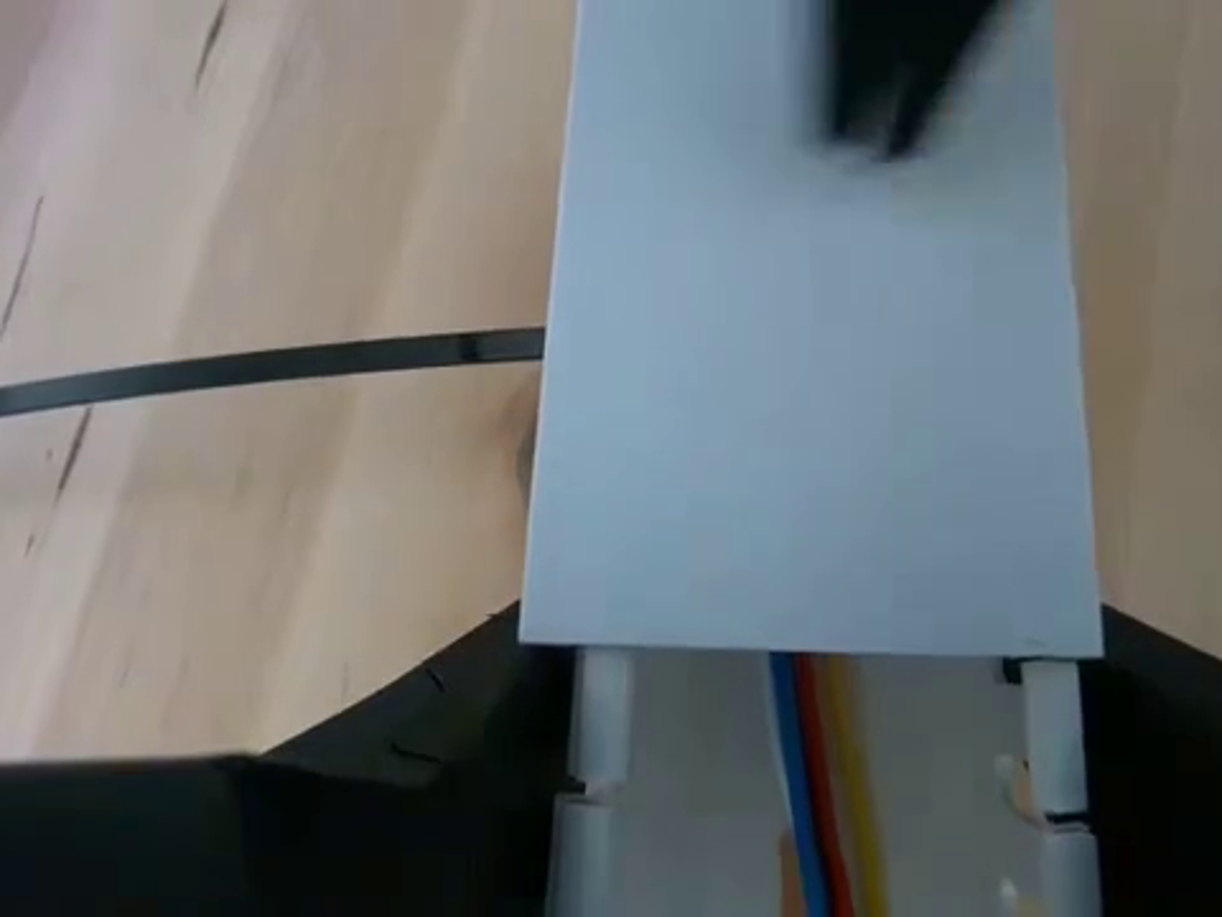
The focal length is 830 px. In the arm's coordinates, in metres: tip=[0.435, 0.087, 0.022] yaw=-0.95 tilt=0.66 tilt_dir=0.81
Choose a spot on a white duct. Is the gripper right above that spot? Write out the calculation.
White duct: at (810, 383)
Spot straight below the gripper: (811, 611)
Gap right in the picture ≈ 0.003 m
Gap up in the picture ≈ 0.018 m
Picture right, in the arm's axes = (cos(yaw), sin(yaw)) = (cos(-0.95), sin(-0.95)) = (0.582, -0.813)
Picture up, in the arm's axes = (-sin(yaw), cos(yaw)) = (0.813, 0.582)
Move = gap right × picture right + gap up × picture up = 0.003 × (0.582, -0.813) + 0.018 × (0.813, 0.582) = (0.016, 0.008) m
New position = tip + move = (0.435, 0.087) + (0.016, 0.008) = (0.451, 0.095) m
Length of the move = √(0.016² + 0.008²) = 0.018 m
Lined up (within 0.02 m)? 0.018 < 0.02, so yes
